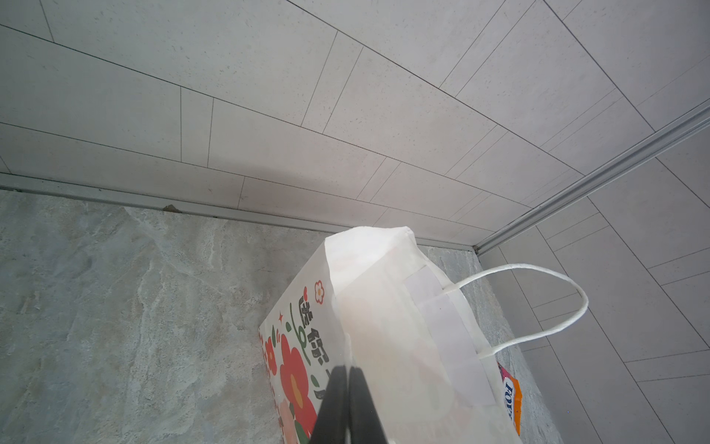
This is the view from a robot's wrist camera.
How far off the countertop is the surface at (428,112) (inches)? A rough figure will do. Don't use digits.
Eleven inches

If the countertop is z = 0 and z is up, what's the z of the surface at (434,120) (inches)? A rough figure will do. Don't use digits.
Eleven inches

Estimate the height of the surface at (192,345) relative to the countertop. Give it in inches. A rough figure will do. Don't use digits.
Zero inches

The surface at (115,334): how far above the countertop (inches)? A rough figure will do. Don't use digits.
Zero inches

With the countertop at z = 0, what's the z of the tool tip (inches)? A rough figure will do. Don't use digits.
Thirteen inches

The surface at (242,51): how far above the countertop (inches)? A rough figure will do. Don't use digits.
Ten inches

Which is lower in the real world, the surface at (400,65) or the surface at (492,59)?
The surface at (400,65)

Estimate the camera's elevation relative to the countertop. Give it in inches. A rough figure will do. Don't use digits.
Sixteen inches

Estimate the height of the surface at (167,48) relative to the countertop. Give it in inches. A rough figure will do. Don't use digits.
Nine inches

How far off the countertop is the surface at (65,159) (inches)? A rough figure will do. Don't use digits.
One inch

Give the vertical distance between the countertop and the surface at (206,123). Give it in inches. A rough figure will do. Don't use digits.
Six inches

